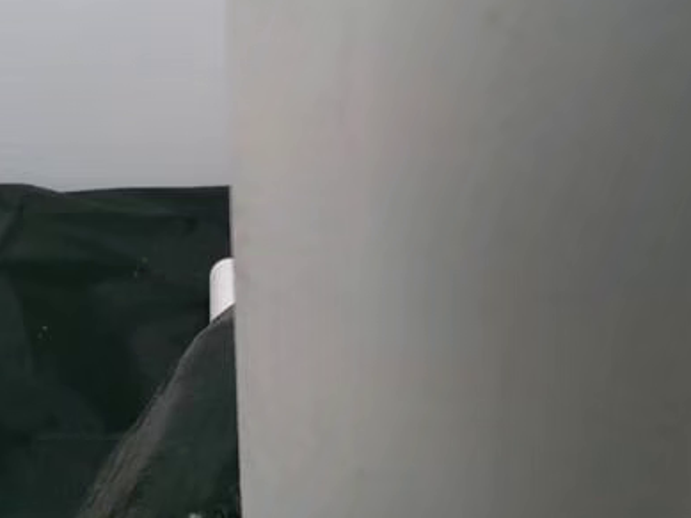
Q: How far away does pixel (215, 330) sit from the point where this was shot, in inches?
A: Around 3.1 in.
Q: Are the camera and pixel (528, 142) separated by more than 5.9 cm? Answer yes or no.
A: No
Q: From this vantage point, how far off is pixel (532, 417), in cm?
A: Maybe 5.2 cm.
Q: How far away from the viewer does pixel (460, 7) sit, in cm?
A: I'd say 4.4 cm.
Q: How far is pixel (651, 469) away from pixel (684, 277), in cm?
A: Somewhere around 1.6 cm.
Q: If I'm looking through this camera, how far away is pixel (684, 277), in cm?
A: Pixel (684, 277) sits about 4.8 cm away.
